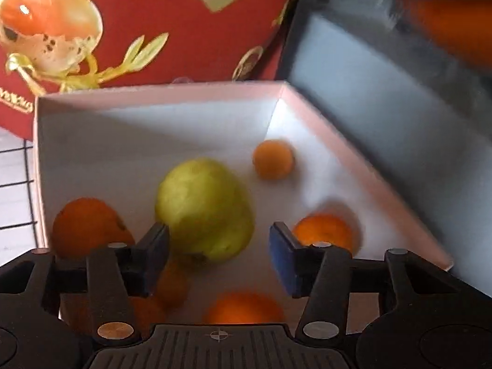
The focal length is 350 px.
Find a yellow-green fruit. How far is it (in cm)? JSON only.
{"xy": [202, 200], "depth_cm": 18.0}
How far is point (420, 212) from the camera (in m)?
0.22
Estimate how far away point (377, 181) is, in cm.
20.9
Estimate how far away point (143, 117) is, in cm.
24.1
